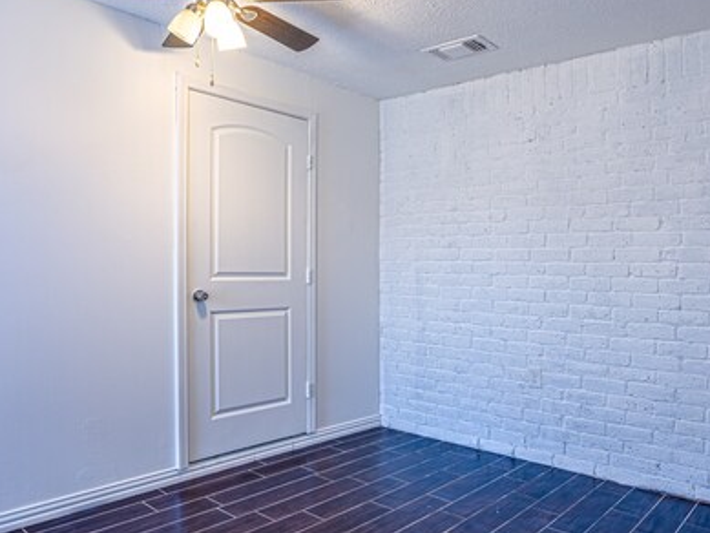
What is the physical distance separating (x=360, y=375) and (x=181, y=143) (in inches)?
77.9

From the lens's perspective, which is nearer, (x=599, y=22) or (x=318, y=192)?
(x=599, y=22)

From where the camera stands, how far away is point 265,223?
11.8 ft

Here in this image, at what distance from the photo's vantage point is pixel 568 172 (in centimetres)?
333

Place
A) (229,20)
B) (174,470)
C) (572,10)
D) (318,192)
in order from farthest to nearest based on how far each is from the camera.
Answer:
(318,192), (174,470), (572,10), (229,20)

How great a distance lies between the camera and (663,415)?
9.76 ft

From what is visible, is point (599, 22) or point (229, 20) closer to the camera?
point (229, 20)

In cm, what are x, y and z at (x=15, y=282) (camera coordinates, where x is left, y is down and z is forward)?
(143, 6, 264)

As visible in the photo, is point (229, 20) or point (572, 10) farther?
point (572, 10)

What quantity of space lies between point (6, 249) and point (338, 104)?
220cm

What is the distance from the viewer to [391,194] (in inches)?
167

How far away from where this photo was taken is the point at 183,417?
10.5 ft

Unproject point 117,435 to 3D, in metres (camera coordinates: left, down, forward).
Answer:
(1.13, 0.81, 2.97)

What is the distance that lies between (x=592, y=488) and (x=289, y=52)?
2900 mm

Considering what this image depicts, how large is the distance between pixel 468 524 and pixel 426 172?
2.27 m

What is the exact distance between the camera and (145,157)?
9.97 feet

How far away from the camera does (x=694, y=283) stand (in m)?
2.86

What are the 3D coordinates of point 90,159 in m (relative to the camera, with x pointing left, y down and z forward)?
(1.22, -0.50, 2.85)

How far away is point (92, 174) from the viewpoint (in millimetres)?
2854

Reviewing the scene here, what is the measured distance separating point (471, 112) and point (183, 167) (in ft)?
6.00

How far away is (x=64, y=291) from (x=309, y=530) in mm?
1518

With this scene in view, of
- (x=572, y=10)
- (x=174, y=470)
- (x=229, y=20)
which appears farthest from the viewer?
(x=174, y=470)

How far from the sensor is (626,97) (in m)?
3.10
